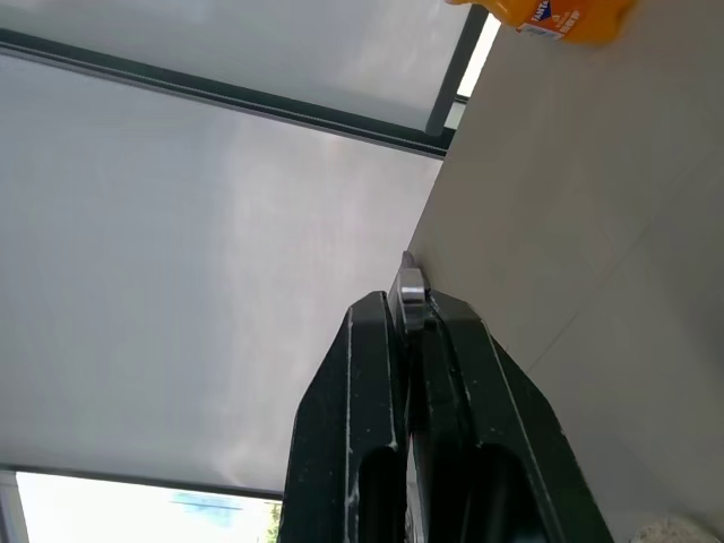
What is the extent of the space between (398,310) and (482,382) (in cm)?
2.2

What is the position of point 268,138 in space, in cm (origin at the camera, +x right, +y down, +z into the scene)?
(-16.5, -25.0, 83.7)

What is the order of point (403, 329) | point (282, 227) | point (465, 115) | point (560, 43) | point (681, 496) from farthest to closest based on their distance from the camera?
point (282, 227) → point (465, 115) → point (560, 43) → point (681, 496) → point (403, 329)

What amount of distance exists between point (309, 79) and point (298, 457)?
30.84 inches

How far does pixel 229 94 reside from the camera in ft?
2.541

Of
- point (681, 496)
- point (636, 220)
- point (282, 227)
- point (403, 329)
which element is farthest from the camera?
point (282, 227)

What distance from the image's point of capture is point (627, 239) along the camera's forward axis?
0.261 m

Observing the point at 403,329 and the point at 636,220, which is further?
the point at 636,220

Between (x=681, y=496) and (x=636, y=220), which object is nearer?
(x=681, y=496)

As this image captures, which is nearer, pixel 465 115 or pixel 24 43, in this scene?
pixel 465 115

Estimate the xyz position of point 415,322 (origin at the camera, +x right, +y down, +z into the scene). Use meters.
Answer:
(0.010, 0.009, 0.076)

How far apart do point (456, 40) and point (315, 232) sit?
456 mm

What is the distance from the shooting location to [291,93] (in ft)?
2.536

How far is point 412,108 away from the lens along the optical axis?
0.777 meters

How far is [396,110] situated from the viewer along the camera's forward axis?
0.782m

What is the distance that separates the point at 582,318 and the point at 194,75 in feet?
2.404

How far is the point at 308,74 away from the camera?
74.7 cm

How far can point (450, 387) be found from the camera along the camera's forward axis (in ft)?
0.215

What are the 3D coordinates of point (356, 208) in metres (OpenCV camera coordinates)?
(0.000, -0.131, 0.930)

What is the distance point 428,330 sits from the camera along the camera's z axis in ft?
0.250

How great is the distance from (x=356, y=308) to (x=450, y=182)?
0.525m

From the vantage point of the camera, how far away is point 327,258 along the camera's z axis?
1001 millimetres

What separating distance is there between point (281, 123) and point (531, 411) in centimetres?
82.9
